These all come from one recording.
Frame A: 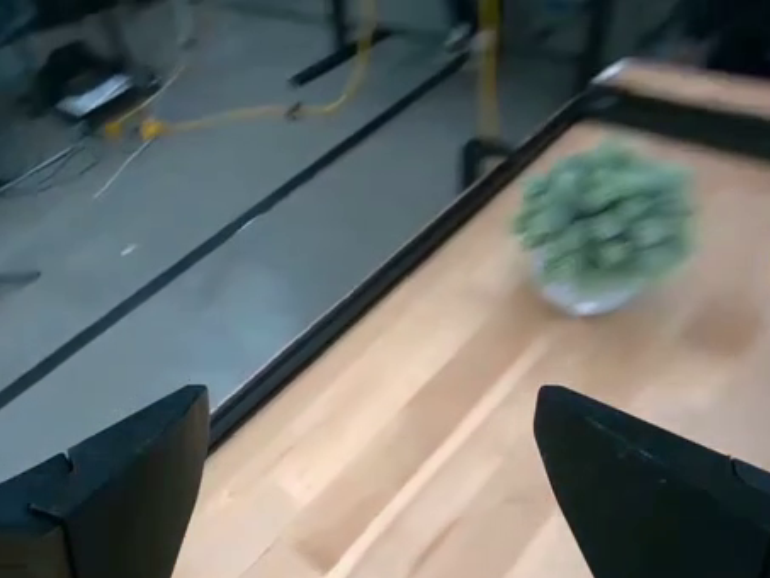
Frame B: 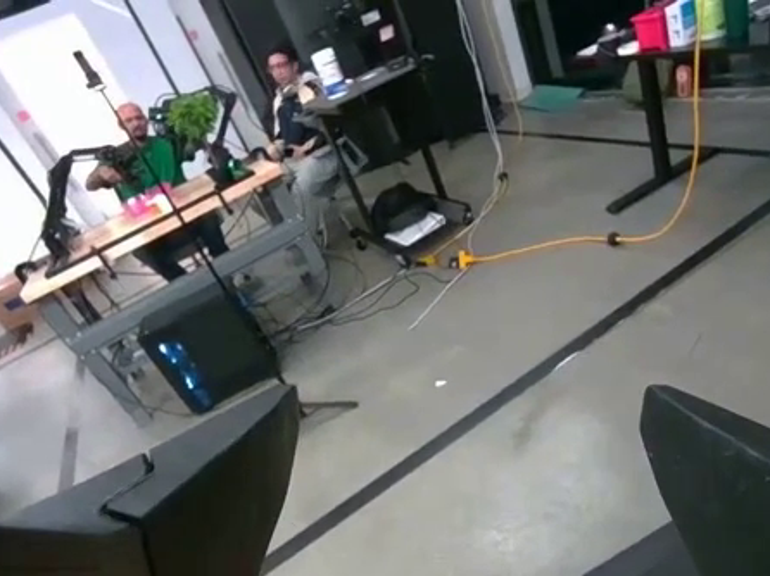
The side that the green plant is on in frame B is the left.
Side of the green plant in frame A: right.
